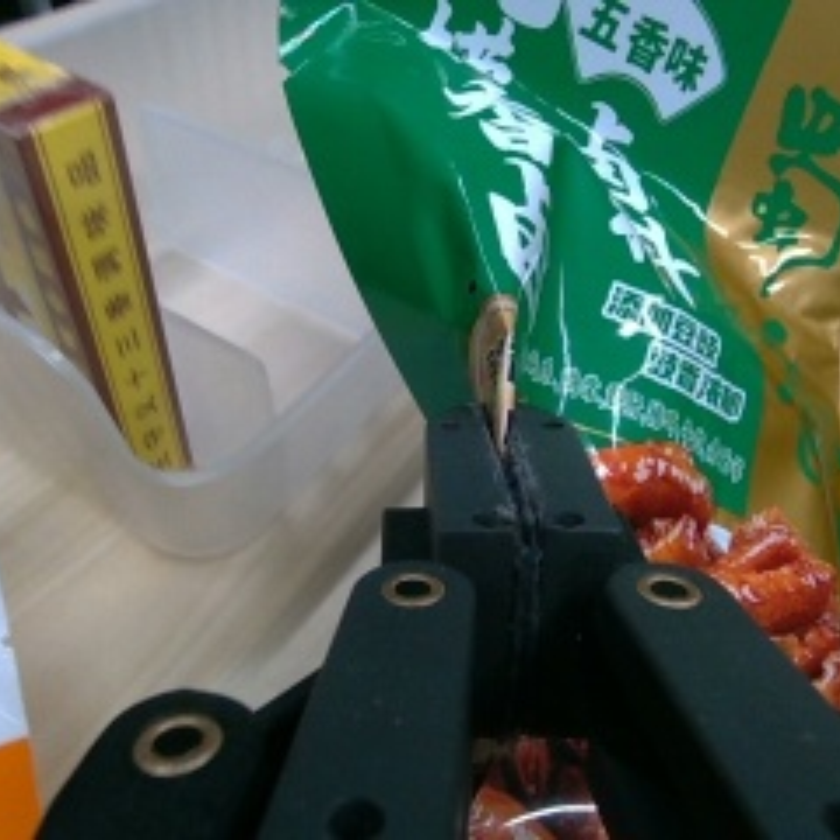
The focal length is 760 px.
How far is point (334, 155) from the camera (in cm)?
12.1
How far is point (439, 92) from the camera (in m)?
0.125
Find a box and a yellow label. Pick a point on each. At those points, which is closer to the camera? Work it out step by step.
Box: pixel (299, 411), depth: about 19.4 cm
Yellow label: pixel (75, 138), depth: about 14.8 cm
Comparison: 14.8 < 19.4
Answer: yellow label
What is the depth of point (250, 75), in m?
0.326
